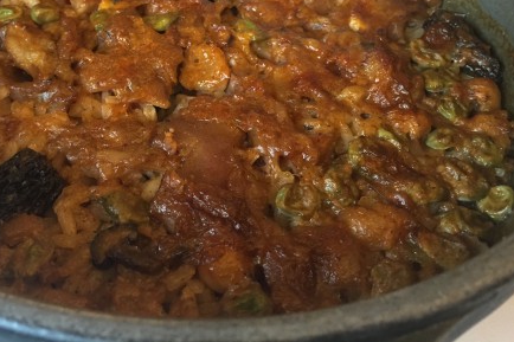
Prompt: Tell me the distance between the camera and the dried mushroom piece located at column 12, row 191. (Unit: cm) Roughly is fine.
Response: 29 cm

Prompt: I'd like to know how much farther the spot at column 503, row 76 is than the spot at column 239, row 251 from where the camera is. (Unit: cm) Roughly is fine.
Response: 6 cm

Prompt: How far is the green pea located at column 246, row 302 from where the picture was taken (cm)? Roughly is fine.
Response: 27 cm

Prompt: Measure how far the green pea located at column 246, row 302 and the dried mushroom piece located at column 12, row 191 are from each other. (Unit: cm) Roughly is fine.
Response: 7 cm

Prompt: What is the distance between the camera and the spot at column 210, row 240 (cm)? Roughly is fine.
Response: 29 cm

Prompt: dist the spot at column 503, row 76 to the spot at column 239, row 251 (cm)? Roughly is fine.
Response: 12 cm

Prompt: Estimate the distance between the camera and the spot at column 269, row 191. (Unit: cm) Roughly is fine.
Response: 31 cm

